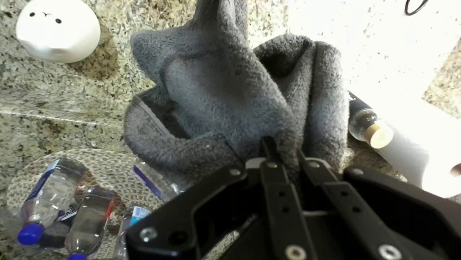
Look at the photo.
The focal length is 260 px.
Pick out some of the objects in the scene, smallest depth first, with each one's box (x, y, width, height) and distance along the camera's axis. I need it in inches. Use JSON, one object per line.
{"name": "white animal night light", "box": [16, 0, 84, 63], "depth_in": 17.0}
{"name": "clear plastic bottle", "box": [17, 158, 68, 87], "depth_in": 18.4}
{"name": "clear plastic bottle", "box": [64, 187, 50, 73], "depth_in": 20.8}
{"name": "white paper towel roll", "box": [355, 92, 106, 106], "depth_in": 21.7}
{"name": "small glass bottle", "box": [349, 92, 45, 57], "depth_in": 22.0}
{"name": "woven round placemat", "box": [7, 149, 155, 110], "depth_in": 23.5}

